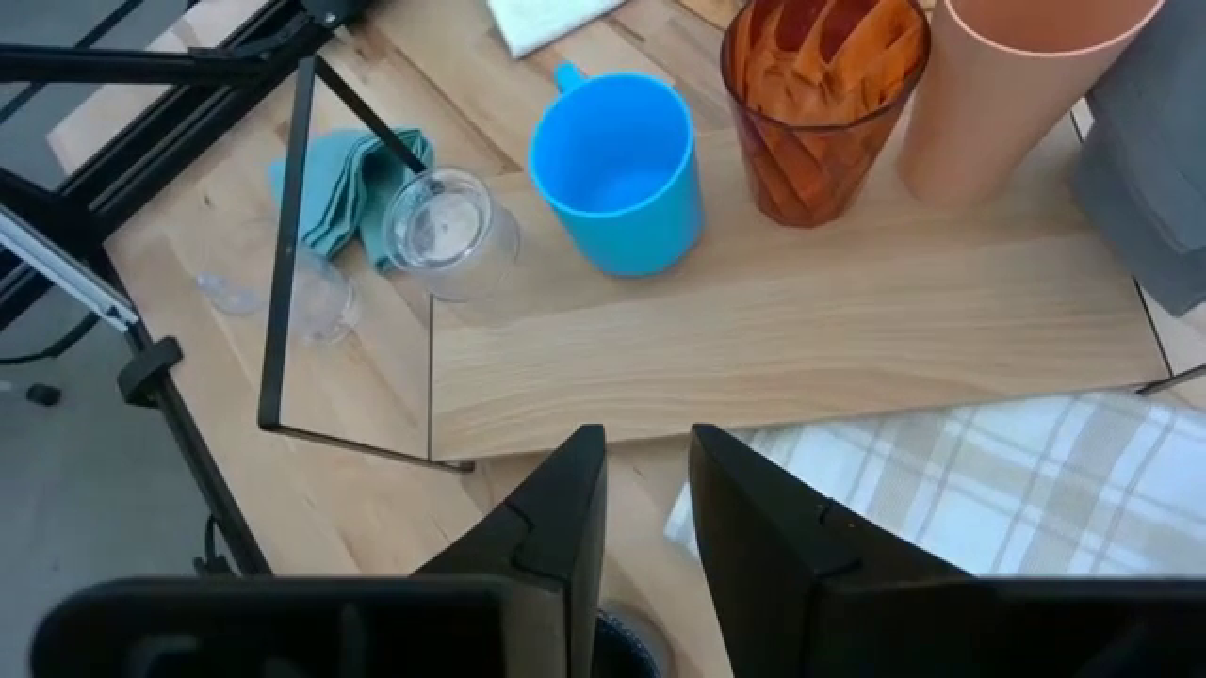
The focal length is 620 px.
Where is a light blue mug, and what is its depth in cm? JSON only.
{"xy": [613, 170], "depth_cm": 38.6}
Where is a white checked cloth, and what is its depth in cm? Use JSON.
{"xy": [980, 509], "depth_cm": 32.3}
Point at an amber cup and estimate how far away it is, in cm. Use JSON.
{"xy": [820, 104], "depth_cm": 34.9}
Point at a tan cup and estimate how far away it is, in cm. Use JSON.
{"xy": [1009, 95], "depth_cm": 25.6}
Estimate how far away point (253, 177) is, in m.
0.558
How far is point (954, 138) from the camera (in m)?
0.298
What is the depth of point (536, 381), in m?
0.384
